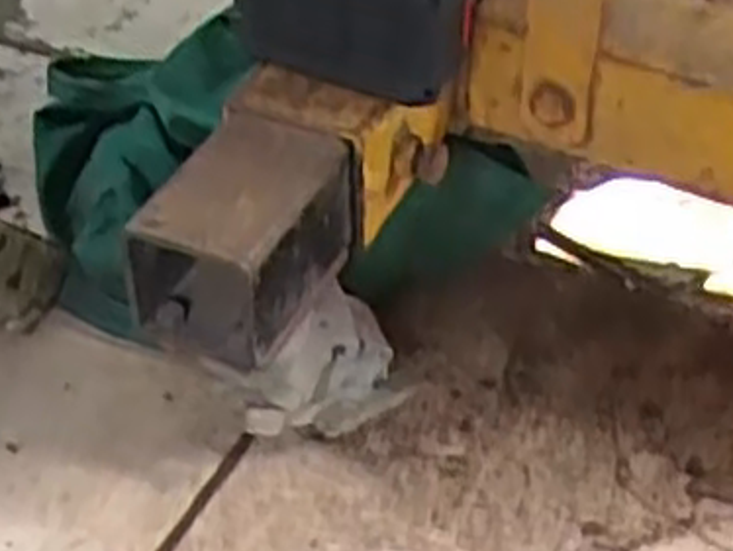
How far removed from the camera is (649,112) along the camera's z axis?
648 millimetres

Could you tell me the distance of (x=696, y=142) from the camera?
0.640 metres

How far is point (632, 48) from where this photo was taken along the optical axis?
0.633m

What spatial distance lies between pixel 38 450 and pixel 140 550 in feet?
0.272

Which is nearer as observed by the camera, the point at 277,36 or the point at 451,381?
the point at 277,36

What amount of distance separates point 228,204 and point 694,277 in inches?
12.34

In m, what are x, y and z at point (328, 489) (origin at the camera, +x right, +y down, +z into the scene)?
(-0.019, 0.104, 0.663)

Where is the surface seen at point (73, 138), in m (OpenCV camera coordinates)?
(-0.183, -0.086, 0.845)

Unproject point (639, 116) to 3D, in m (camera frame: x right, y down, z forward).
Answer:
(0.132, -0.077, 0.652)

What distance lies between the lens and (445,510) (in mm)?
654

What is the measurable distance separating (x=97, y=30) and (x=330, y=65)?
40.2 cm

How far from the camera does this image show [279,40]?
1.980ft

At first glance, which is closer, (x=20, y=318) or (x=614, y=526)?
(x=614, y=526)

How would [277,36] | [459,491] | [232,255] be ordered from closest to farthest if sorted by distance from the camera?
[232,255], [277,36], [459,491]

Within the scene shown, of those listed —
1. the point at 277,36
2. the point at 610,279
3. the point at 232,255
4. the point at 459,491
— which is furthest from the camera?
the point at 610,279

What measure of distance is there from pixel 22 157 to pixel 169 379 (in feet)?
0.711

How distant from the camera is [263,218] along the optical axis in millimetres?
559

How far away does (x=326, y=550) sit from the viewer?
0.637m

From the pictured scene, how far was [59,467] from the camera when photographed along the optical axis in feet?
2.206

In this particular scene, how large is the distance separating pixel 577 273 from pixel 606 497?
0.521ft

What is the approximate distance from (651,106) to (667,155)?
0.095 feet

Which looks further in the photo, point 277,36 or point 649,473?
point 649,473

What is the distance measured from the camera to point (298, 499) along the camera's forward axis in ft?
2.161
